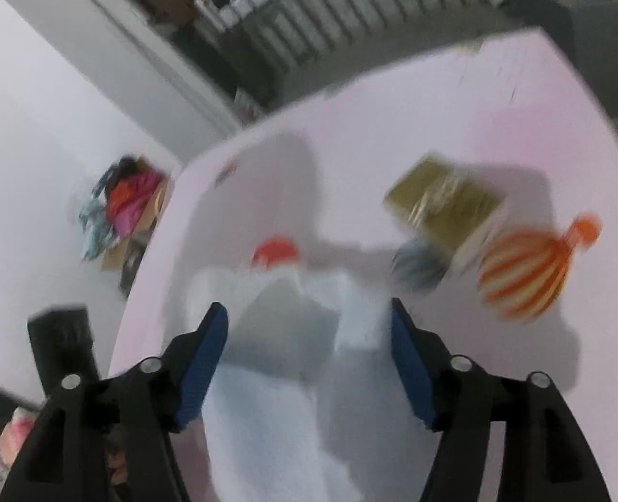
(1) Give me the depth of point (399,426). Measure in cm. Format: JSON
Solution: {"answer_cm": 13.9}
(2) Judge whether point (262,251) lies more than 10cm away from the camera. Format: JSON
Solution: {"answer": true}
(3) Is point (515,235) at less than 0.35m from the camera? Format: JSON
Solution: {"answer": true}
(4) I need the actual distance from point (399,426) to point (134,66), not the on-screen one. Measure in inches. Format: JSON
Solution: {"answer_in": 53.6}
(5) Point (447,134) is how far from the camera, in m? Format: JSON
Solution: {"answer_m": 0.227}
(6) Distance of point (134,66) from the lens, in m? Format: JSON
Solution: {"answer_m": 0.880}
